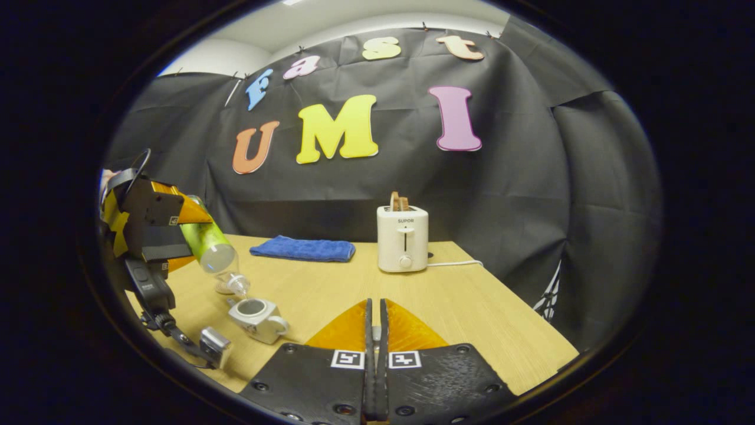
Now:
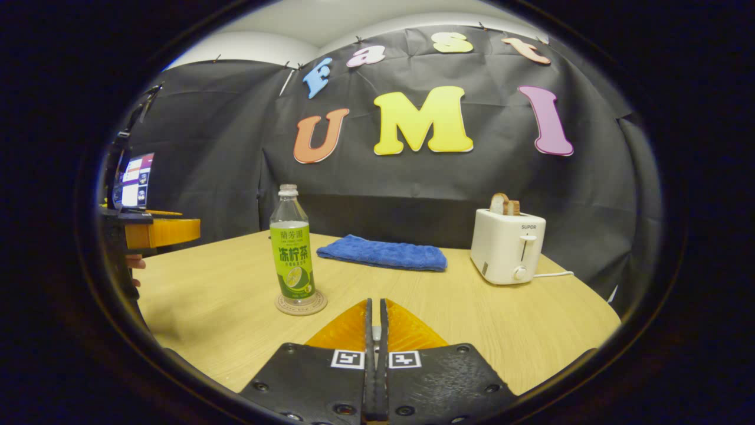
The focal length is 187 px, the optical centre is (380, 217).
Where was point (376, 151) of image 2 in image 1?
[298, 160]
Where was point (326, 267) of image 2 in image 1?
[254, 262]
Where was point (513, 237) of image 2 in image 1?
[392, 230]
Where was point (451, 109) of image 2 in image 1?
[362, 117]
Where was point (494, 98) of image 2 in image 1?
[405, 102]
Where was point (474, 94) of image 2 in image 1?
[387, 100]
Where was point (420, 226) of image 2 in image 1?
[335, 225]
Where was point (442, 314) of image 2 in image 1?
[328, 294]
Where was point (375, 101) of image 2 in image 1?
[299, 114]
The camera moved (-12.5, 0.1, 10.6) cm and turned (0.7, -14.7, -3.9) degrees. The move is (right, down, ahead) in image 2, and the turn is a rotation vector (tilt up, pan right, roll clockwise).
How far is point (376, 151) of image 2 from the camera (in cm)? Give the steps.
Same point in image 1: (298, 160)
Lens distortion: too large to triangulate
Depth by eye ≈ 64.9 cm
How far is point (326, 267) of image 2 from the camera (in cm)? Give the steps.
Same point in image 1: (254, 262)
Lens distortion: too large to triangulate
Depth by eye ≈ 43.6 cm
